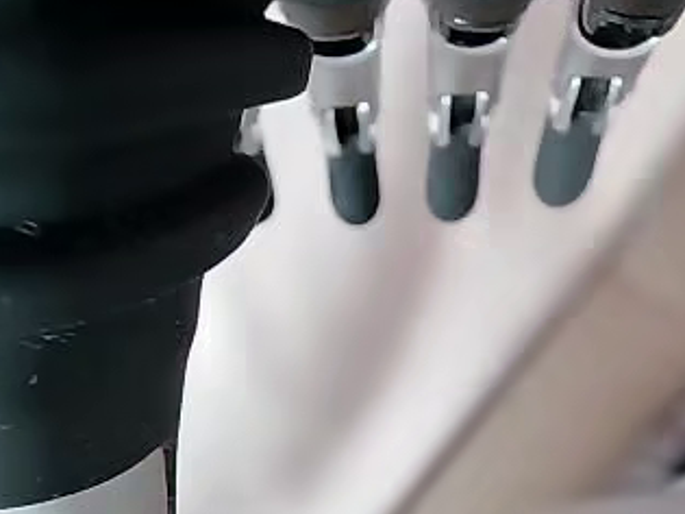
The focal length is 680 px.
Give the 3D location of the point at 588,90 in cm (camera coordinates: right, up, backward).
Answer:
(5.5, 3.6, -16.1)

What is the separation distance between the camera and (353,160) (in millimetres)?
184

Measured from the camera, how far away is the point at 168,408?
70mm

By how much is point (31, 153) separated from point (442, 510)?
1.460 ft

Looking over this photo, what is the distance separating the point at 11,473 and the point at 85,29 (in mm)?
39

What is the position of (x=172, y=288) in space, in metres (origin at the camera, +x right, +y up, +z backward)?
(-0.015, -0.003, -0.062)

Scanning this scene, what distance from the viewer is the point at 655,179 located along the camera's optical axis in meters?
0.394

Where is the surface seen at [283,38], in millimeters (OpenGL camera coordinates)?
(-5, 20, -69)

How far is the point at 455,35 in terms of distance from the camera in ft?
0.513

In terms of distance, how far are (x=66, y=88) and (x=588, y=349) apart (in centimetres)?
41.0

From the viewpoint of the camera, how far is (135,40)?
0.170ft

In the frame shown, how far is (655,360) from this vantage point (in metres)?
0.405

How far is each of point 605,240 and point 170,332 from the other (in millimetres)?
376

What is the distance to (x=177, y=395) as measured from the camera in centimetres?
7.1

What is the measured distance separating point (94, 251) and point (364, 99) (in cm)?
12.4

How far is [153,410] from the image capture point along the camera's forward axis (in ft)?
0.222

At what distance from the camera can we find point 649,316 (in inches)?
15.88
